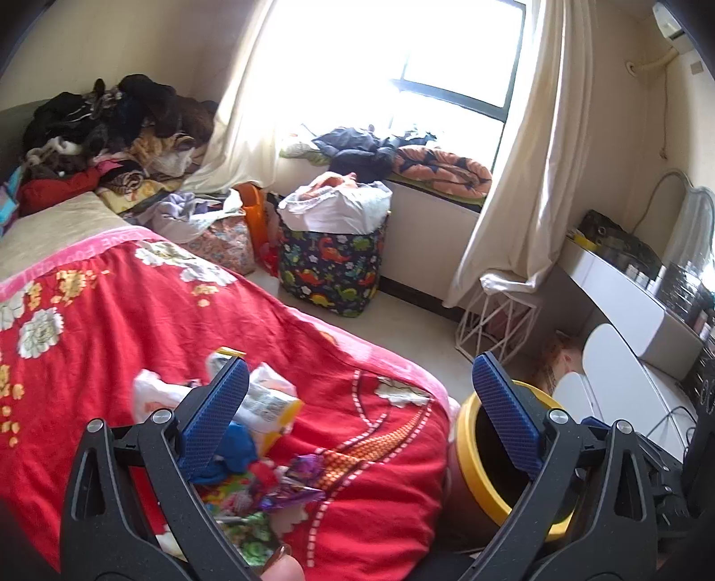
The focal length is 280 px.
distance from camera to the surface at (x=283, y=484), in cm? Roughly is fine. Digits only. 18
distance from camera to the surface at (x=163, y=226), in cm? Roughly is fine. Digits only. 106
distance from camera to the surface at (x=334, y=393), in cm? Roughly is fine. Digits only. 32
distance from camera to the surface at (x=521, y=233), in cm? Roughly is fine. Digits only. 112
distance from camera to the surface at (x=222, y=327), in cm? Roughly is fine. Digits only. 35
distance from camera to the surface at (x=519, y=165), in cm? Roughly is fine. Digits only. 102
